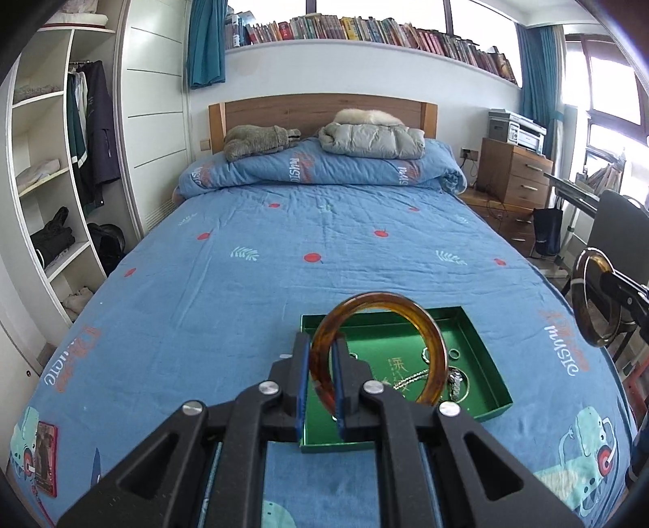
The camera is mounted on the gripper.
1. what is distance of the surface at (159, 101) to the camera
No need to be exact. Answer in a sentence.
From the viewpoint of this photo, the surface at (159, 101) is 1.02 metres away.
2. Estimate the camera's range to the surface at (278, 187). No need to be exact. Answer in a sentence.
Along the camera's viewing axis, the surface at (278, 187) is 1.17 metres out.
3. Need the farther of the blue bed at (284, 252) and the green tray at (491, 365) from the camera. Answer in a sentence.
Between the green tray at (491, 365) and the blue bed at (284, 252), the one that lies farther from the camera is the blue bed.
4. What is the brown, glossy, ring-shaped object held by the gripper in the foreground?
It appears to be a bangle or bracelet.
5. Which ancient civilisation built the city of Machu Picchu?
Machu Picchu was built by the Inca civilisation.
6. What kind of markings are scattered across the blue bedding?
The bedding is printed with lettering, small leaf and red motifs, and cartoon figures.
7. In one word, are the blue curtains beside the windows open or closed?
Open
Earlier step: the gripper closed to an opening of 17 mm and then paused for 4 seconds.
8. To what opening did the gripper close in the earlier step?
17 mm
